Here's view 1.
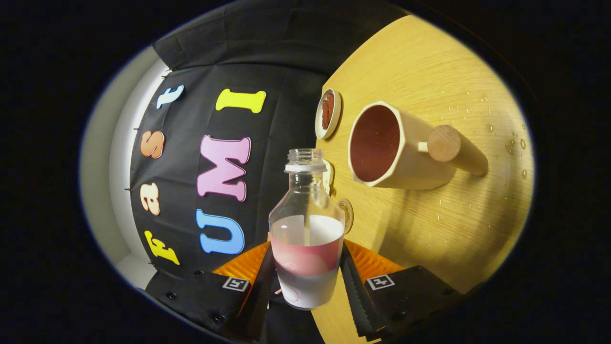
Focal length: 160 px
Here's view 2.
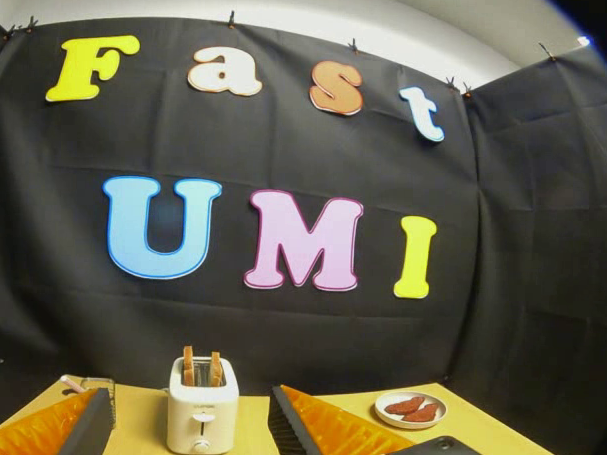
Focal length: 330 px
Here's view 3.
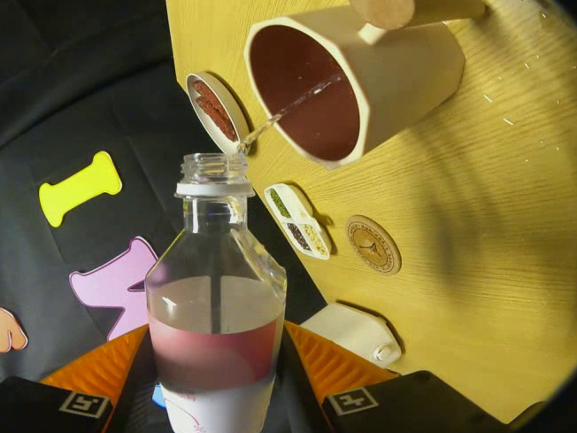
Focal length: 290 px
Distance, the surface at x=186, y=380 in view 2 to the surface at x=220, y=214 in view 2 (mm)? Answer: ~508mm
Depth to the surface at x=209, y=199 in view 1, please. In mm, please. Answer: About 700mm.
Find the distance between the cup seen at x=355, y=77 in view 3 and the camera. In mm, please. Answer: Roughly 62mm from the viewpoint.
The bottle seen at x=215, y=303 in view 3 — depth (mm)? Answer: It's 97mm away.
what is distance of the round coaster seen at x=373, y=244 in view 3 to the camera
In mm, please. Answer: It's about 351mm away.
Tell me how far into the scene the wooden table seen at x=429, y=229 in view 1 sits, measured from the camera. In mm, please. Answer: Maybe 137mm.
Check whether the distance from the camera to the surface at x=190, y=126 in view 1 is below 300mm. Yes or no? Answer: No.
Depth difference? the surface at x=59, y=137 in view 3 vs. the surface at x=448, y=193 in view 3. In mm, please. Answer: About 540mm.
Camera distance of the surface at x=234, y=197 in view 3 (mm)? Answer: Estimated at 106mm.
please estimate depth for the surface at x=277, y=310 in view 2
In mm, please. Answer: 884mm, roughly.
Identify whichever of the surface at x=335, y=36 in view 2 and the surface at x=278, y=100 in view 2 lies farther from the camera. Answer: Probably the surface at x=335, y=36 in view 2.
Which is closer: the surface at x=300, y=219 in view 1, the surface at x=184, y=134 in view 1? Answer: The surface at x=300, y=219 in view 1 is nearer.
